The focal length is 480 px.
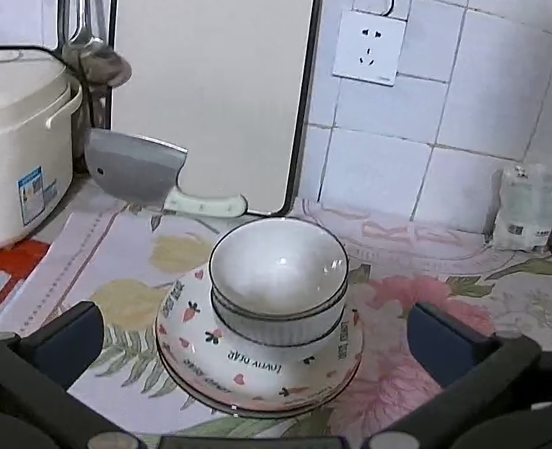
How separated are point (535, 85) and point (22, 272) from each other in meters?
0.728

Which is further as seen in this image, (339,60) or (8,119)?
(339,60)

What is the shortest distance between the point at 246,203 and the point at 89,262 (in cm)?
23.3

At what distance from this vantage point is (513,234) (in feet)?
2.180

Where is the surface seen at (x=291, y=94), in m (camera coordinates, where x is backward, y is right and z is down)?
(-0.606, 0.021, -0.168)

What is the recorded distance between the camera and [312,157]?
698 mm

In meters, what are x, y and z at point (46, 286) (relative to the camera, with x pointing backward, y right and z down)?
(-0.508, -0.264, 0.075)

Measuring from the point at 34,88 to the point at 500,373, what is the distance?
0.552 m

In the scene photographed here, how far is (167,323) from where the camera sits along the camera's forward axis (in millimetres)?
446

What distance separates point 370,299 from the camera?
570 mm

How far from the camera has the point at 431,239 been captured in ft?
2.274

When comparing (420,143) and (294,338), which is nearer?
(294,338)

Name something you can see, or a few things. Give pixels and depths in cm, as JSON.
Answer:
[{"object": "cleaver", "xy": [143, 176], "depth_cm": 66.2}, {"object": "cutting board", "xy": [211, 73], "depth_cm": 60.4}]

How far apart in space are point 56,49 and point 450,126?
58.7cm

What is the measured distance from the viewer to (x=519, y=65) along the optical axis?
22.85 inches

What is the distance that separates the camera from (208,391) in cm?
38.7

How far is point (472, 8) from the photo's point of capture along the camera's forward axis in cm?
54.8

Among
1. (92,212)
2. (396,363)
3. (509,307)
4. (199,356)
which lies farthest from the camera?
(92,212)
